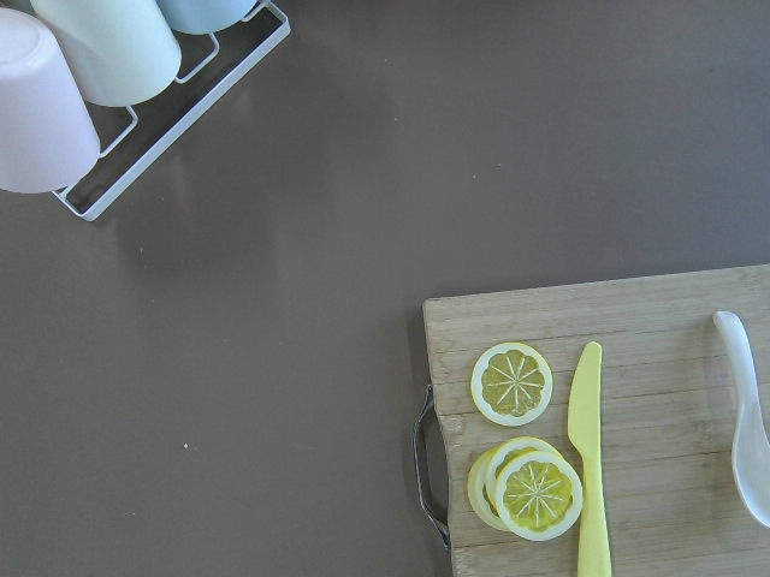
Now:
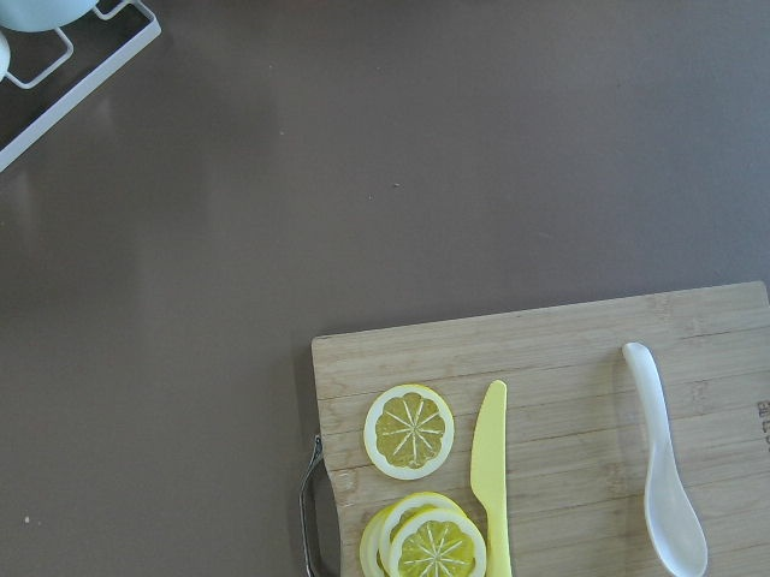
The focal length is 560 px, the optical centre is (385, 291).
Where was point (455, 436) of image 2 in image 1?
[553, 390]
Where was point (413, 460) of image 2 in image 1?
[515, 409]
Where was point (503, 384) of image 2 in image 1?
[598, 345]
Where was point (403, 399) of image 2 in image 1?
[506, 355]
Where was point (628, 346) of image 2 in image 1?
[719, 314]
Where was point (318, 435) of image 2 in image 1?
[429, 384]
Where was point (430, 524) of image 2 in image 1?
[531, 464]
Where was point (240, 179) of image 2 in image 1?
[360, 160]
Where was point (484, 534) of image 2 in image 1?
[580, 477]
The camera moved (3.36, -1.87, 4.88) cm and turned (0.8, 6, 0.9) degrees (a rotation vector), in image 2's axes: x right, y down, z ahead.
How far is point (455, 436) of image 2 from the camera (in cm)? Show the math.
In image 1: (553, 390)
Lens distortion: small
Without the rotation = (553, 390) rotated by (-0.8, -6, -0.9) degrees = (493, 393)
Shift in y = 393 - 436 = -43 px
Pixels from centre = 393 - 291 = 102 px
Depth = (focal length * move down - pixels from centre * move ahead) / shift = (560 * (-1.87) - 102 * 4.88) / (-43) = (-1047.2 - 497.76) / (-43) = -1544.96 / (-43) = 35.9 cm
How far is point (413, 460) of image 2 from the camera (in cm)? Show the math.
In image 1: (515, 409)
Lens distortion: small
Without the rotation = (515, 409) rotated by (-0.8, -6, -0.9) degrees = (457, 413)
Shift in y = 413 - 460 = -47 px
Pixels from centre = 413 - 291 = 122 px
Depth = (focal length * move down - pixels from centre * move ahead) / shift = (560 * (-1.87) - 122 * 4.88) / (-47) = (-1047.2 - 595.36) / (-47) = -1642.56 / (-47) = 34.9 cm
